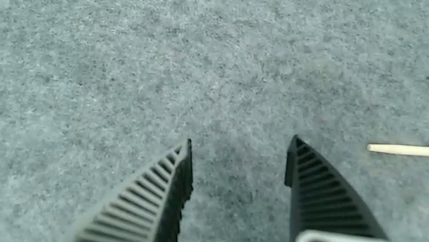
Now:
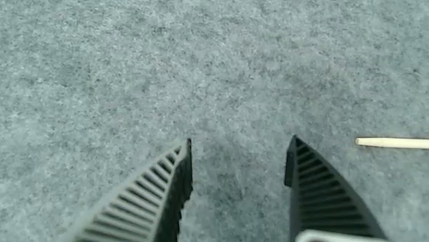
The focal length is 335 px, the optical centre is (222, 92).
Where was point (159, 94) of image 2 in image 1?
[172, 94]
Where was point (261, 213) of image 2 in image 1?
[271, 216]
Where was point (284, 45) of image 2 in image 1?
[297, 49]
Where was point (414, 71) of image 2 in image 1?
[427, 78]
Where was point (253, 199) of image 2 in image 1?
[263, 202]
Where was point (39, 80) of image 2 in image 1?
[55, 77]
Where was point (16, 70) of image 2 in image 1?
[32, 67]
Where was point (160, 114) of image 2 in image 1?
[173, 114]
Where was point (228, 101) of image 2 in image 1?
[241, 104]
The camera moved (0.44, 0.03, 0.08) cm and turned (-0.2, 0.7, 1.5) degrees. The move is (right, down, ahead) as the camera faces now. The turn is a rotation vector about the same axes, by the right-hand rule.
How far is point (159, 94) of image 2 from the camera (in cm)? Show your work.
In image 1: (172, 94)
Lens distortion: small
With the camera's turn undone = (172, 94) rotated by (0.2, -0.7, -1.5) degrees = (168, 94)
Parallax in x = 168 − 159 = 9 px, too small to triangulate
Depth by eye ≈ 17.2 cm
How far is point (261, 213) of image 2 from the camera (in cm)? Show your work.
In image 1: (271, 216)
Lens distortion: small
With the camera's turn undone = (271, 216) rotated by (0.2, -0.7, -1.5) degrees = (270, 213)
Parallax in x = 270 − 261 = 9 px, too small to triangulate
Depth by eye ≈ 15.9 cm
